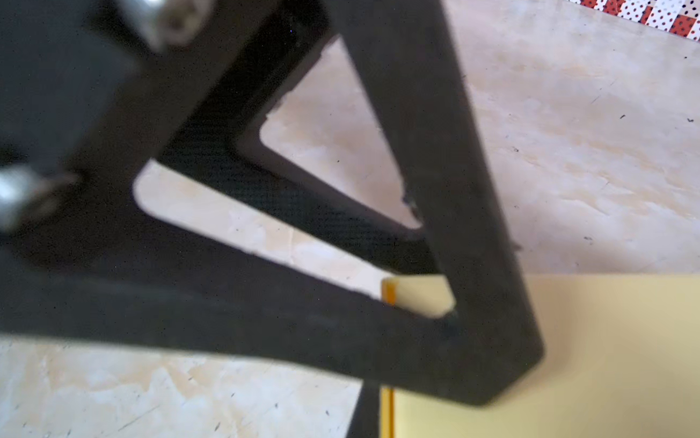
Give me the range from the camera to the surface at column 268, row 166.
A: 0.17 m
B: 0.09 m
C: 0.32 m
B

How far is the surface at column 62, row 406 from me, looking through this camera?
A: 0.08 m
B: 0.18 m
B

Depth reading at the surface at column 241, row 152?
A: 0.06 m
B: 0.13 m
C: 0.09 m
C

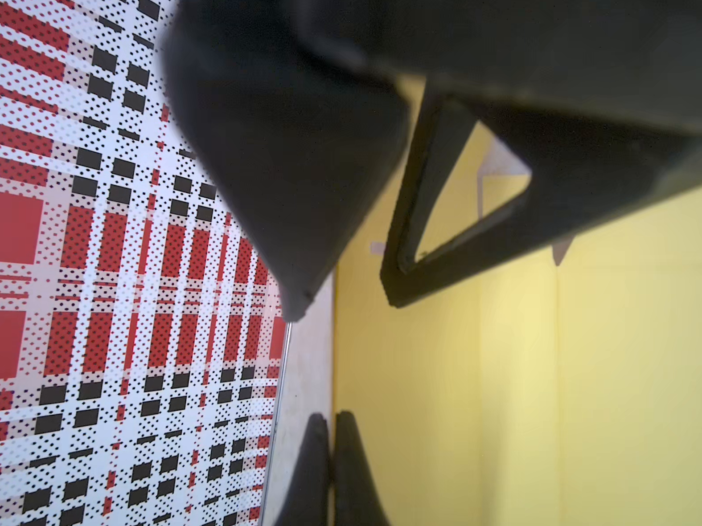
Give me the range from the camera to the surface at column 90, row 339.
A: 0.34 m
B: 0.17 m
A

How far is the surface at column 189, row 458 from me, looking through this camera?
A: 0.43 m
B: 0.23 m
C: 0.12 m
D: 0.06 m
A

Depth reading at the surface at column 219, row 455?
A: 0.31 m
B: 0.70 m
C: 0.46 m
C

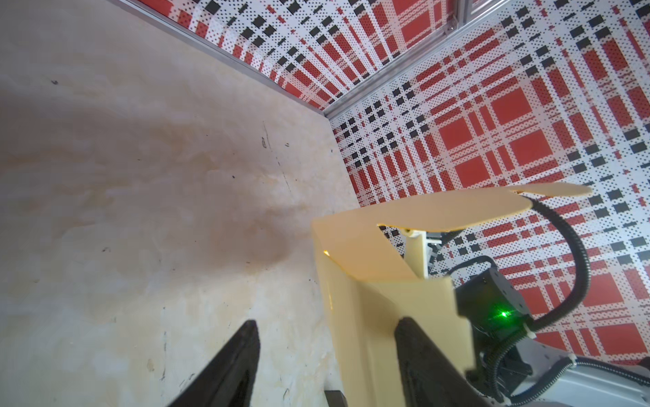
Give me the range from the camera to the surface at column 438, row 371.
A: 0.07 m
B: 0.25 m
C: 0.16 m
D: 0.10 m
A

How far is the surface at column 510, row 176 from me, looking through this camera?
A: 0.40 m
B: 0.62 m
B

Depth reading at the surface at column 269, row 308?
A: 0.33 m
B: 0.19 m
A

